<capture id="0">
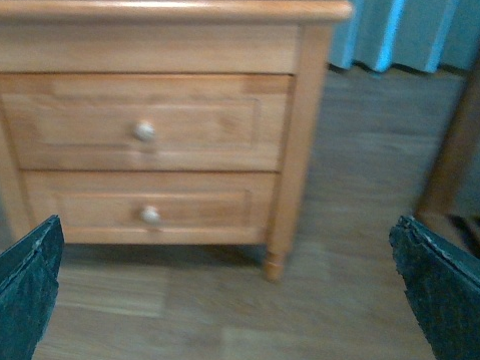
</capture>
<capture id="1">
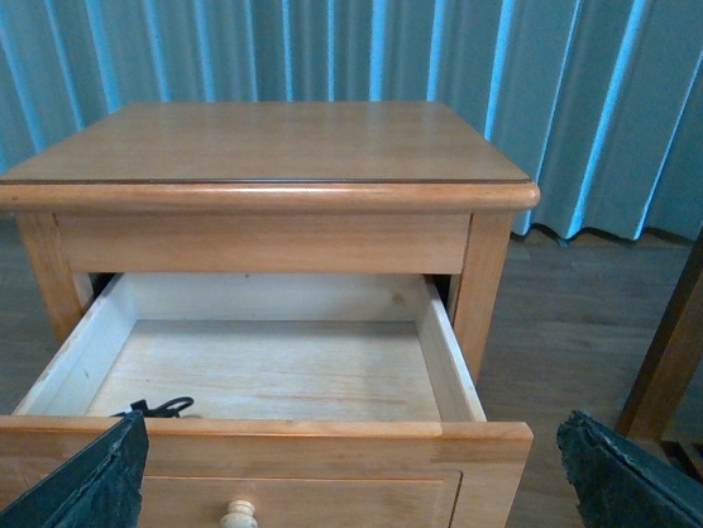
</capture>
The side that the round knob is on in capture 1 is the left.
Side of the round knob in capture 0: left.
